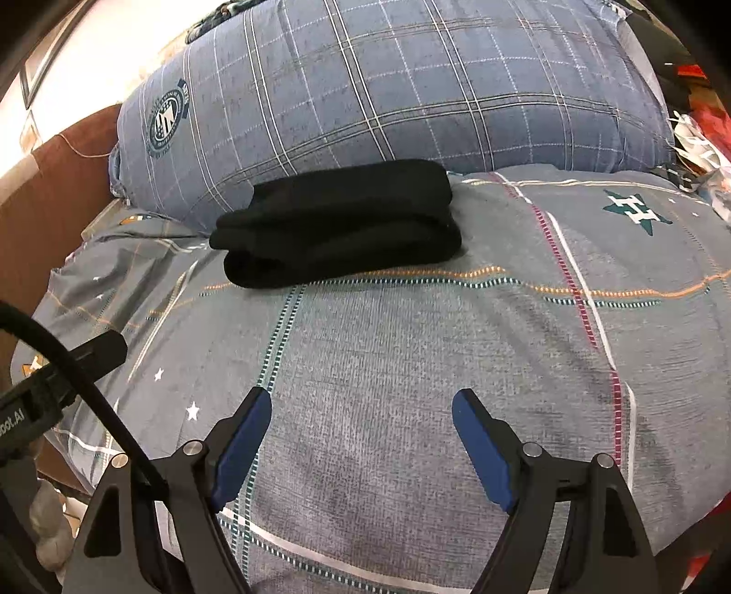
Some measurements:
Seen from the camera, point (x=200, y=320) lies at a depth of 26.8 cm.
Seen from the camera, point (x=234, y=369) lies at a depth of 20.8 cm.
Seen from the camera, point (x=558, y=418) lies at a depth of 11.9 cm.
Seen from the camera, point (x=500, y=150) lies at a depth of 35.0 cm.
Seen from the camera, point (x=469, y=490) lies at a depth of 11.6 cm.
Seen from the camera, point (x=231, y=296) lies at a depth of 27.5 cm.
